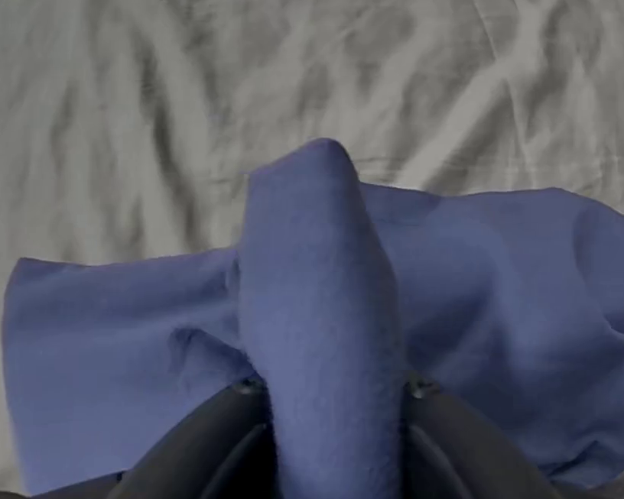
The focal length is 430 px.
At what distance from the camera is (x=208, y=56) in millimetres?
223

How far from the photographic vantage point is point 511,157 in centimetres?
21.5

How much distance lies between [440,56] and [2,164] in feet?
0.87

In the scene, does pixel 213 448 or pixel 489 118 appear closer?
pixel 213 448

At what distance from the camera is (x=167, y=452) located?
7.5cm

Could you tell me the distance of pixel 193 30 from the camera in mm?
226

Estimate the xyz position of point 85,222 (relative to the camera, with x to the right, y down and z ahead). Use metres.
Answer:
(-0.117, -0.010, 0.205)

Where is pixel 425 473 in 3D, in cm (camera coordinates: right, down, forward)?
(2.1, 4.4, 7.6)

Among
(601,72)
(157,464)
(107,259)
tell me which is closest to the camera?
(157,464)

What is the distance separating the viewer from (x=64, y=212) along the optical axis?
0.21 m

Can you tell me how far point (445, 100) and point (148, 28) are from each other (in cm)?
18.0

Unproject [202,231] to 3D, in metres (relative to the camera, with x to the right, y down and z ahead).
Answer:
(-0.053, -0.008, 0.206)

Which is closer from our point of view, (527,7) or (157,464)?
(157,464)

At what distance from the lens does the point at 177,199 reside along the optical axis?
0.21 metres

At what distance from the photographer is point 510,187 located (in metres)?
0.21

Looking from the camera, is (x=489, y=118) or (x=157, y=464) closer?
(x=157, y=464)

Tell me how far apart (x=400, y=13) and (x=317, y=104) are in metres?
0.08

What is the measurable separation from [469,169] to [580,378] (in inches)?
4.70

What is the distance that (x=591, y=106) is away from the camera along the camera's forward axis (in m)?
0.22

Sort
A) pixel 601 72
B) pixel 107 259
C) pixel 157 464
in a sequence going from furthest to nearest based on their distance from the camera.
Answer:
pixel 601 72
pixel 107 259
pixel 157 464

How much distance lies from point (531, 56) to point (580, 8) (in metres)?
0.08

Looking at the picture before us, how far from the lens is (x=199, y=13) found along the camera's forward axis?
0.748 ft

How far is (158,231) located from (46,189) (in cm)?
7.3
